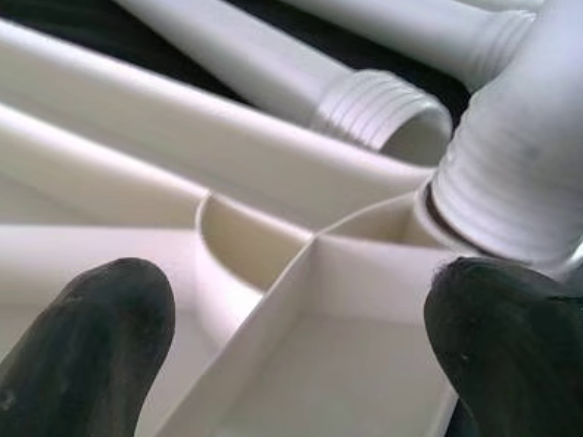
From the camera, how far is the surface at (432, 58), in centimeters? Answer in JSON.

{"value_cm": 36.0}

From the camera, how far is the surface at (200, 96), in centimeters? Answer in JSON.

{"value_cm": 24.6}

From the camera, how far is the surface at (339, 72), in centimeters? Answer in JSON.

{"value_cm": 26.6}

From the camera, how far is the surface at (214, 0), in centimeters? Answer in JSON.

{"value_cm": 34.5}

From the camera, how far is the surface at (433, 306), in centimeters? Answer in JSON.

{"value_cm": 10.3}

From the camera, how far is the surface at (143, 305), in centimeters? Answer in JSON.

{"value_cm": 8.7}

